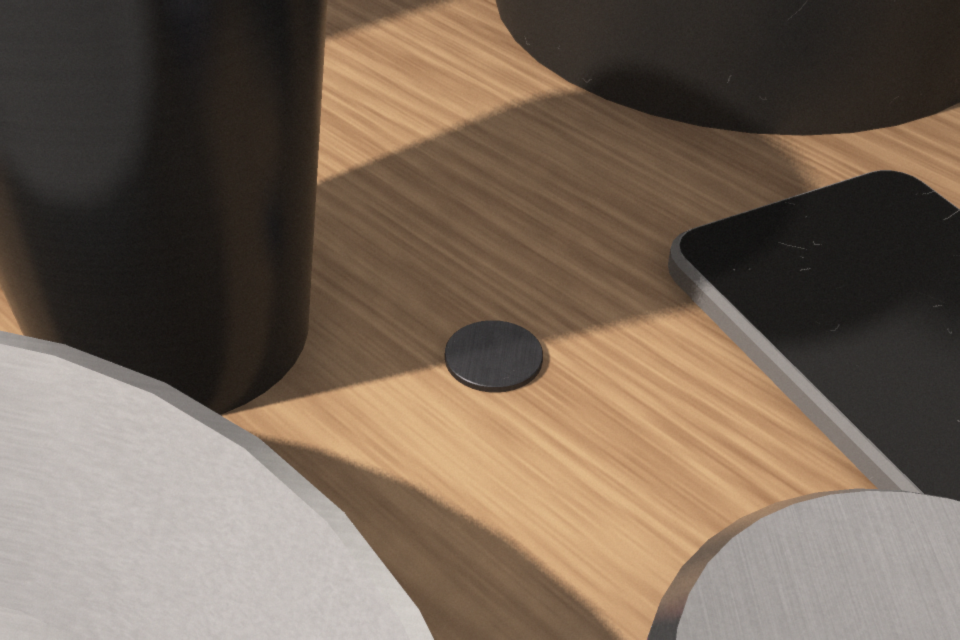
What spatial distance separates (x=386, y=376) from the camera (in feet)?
0.899

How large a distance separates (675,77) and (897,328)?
0.344 feet

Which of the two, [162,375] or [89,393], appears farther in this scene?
[162,375]

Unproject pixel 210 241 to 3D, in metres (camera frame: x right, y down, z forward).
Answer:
(-0.049, -0.014, 0.229)

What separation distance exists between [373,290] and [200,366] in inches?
2.24

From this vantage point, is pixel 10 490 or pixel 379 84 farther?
pixel 379 84

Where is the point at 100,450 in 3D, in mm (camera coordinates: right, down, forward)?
(-64, 22, 210)

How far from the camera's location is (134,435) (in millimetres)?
207

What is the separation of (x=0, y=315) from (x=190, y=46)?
0.383 ft

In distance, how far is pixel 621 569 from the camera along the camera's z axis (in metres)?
0.236

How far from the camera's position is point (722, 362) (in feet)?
0.917

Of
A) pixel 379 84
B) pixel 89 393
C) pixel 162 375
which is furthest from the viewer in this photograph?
pixel 379 84

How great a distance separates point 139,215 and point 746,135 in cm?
19.1

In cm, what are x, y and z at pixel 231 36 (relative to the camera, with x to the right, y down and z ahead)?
(-4.0, -4.6, 20.2)

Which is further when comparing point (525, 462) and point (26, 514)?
point (525, 462)

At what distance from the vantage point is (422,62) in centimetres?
37.7

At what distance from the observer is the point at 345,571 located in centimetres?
18.2

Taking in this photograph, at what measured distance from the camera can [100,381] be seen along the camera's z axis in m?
0.208

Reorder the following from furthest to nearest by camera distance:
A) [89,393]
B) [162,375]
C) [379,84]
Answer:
[379,84] → [162,375] → [89,393]

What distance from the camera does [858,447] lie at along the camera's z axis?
0.827 feet

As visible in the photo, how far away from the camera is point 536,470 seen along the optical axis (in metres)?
0.254

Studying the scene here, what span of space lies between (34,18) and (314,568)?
92mm
